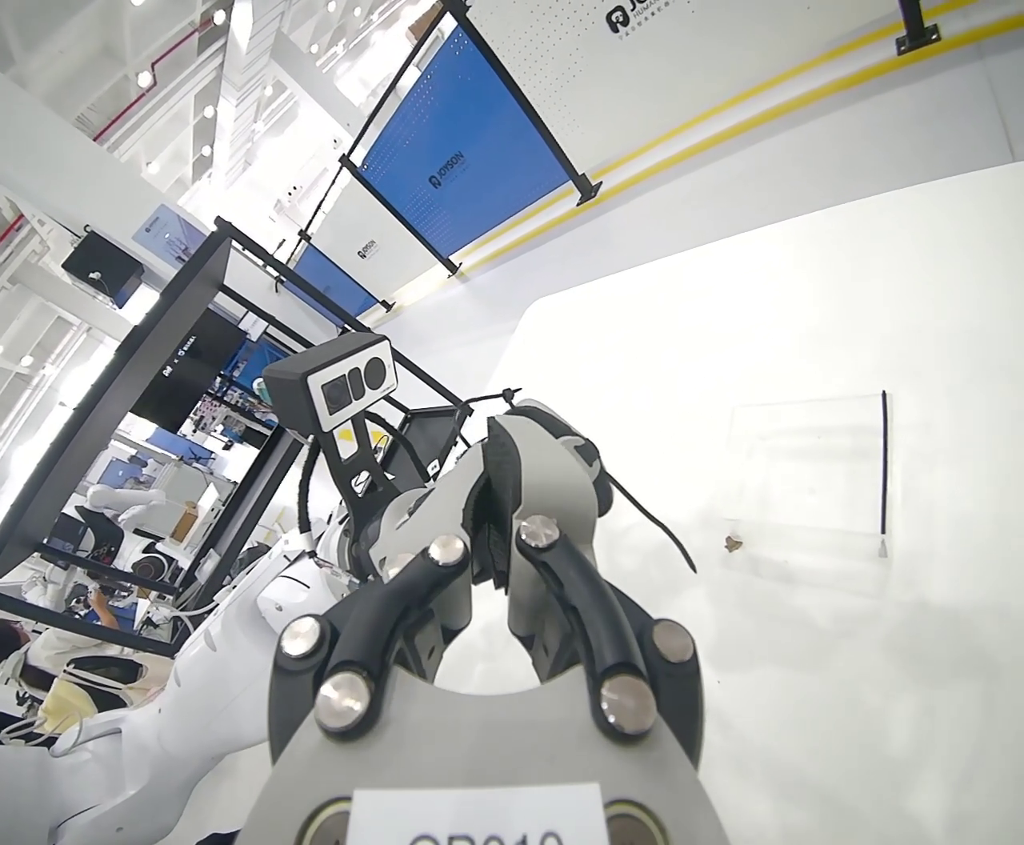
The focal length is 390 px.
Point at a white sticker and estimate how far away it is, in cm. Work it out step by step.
Location: (566, 814)
Edge pixels: (351, 814), (603, 814)
Apparent size = 603 − 351 = 252 px
Actual size ≈ 3.1 cm
Depth = focal length × actual size ÷ apparent size = 390 × 3.1 ÷ 252 = 4.8 cm
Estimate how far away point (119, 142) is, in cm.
332.2
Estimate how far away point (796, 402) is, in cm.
29.9
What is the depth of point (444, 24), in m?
1.99
